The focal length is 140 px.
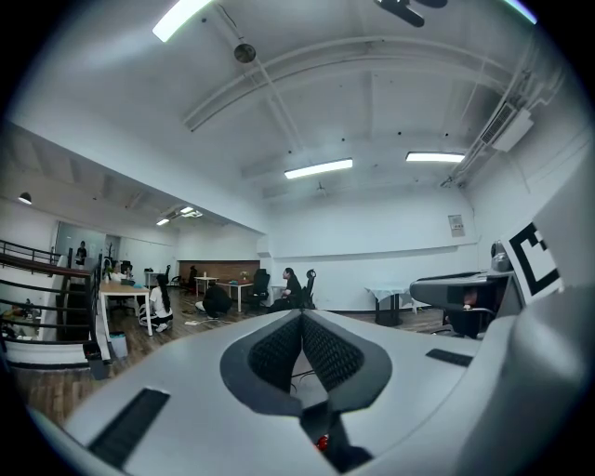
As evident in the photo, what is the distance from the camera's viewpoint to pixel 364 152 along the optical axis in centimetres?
255.9

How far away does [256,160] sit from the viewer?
2864mm

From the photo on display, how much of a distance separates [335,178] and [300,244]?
75.64 inches

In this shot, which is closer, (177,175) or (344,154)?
(177,175)

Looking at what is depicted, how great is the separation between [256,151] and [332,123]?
63.23 inches

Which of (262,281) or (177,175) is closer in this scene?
(177,175)

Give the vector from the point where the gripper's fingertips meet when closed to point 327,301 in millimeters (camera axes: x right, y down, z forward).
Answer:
(693, 1547, 3258)

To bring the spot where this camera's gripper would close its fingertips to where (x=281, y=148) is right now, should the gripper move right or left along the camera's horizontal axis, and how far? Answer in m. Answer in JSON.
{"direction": "left", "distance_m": 0.390}

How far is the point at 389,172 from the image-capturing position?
2.919 metres

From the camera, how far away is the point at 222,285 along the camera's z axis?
4.448 m

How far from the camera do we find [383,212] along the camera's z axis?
3.172m

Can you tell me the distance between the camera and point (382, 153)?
2.509 meters

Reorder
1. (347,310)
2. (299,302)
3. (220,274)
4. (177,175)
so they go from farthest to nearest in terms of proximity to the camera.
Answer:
(220,274), (347,310), (299,302), (177,175)

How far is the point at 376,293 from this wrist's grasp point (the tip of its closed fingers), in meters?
2.749

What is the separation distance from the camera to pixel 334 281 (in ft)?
11.108

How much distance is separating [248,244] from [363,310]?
380.9cm

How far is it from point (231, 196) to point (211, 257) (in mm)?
3248

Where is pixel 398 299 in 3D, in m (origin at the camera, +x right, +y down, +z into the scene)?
(1.935, 1.205, 2.320)

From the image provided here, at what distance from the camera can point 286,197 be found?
3.869 m

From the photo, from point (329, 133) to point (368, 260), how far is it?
2.886 m

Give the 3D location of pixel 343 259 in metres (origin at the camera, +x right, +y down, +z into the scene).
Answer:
(1.077, 0.524, 3.388)

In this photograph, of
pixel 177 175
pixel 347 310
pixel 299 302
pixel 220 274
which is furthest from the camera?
pixel 220 274

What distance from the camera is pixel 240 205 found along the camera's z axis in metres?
3.004

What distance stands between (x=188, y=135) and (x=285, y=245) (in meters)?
3.286

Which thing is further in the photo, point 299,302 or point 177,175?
point 299,302

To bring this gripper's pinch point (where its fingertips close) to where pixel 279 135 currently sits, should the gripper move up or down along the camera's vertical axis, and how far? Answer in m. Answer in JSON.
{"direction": "up", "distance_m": 1.981}

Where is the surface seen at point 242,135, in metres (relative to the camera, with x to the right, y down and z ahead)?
(-1.088, -1.953, 2.190)
